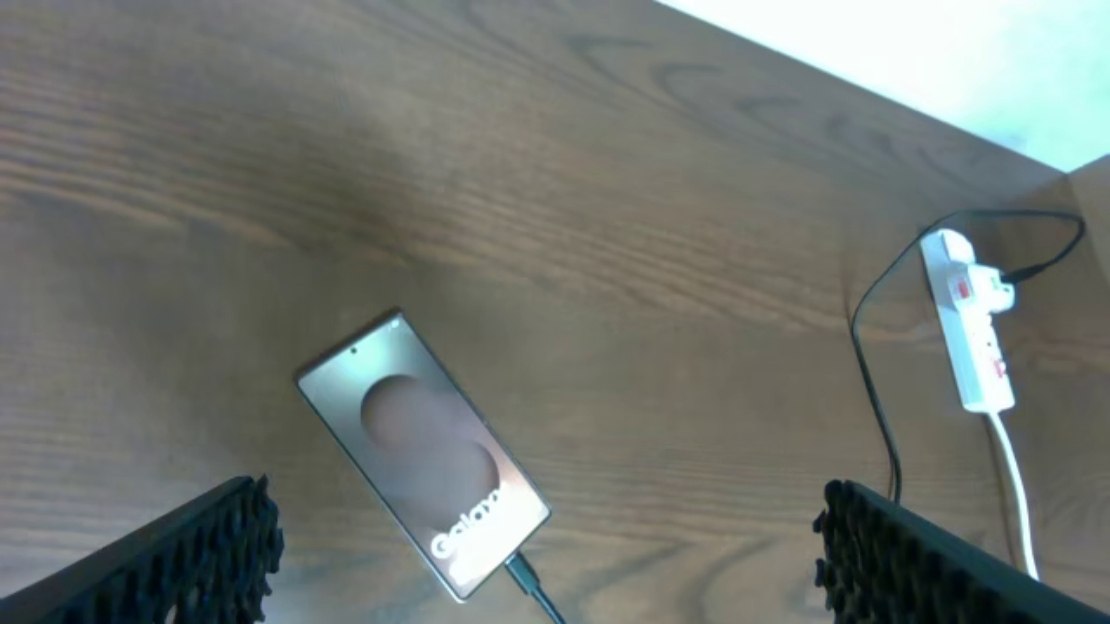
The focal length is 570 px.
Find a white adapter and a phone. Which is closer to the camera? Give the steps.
White adapter: at (973, 295), depth ≈ 58.7 cm
Phone: at (453, 486), depth ≈ 34.9 cm
Compare the depths: 34.9 < 58.7
Closer to the camera: phone
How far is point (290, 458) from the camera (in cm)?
31.7
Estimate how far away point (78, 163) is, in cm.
31.9
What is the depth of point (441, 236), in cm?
40.0
